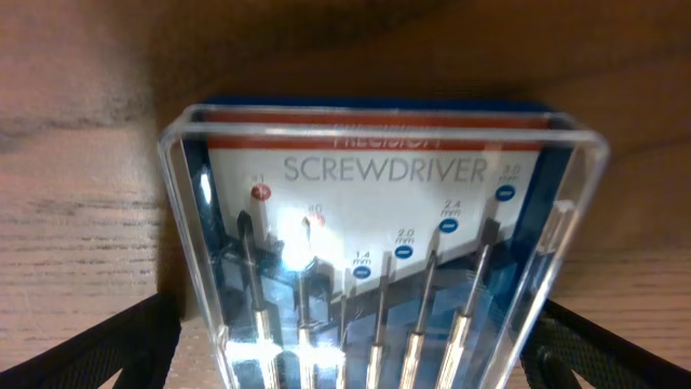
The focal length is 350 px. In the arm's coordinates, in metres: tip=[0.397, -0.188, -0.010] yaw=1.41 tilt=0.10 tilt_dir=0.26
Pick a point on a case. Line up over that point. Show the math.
Case: pixel (378, 214)
Spot straight below the gripper: (341, 321)
Gap right in the picture ≈ 0.007 m
Gap up in the picture ≈ 0.036 m
Picture right, in the arm's axes = (cos(yaw), sin(yaw)) = (cos(1.41), sin(1.41)) = (0.160, 0.987)
Picture up, in the arm's axes = (-sin(yaw), cos(yaw)) = (-0.987, 0.160)
Move = gap right * picture right + gap up * picture up = 0.007 * (0.160, 0.987) + 0.036 * (-0.987, 0.160) = (-0.034, 0.013) m
Goal = tip + move = (0.397, -0.188) + (-0.034, 0.013) = (0.363, -0.175) m
Length of the move = sqrt((-0.034)^2 + 0.013^2) = 0.036 m
Lined up before moving (within 0.02 m)? 0.036 >= 0.02, so no
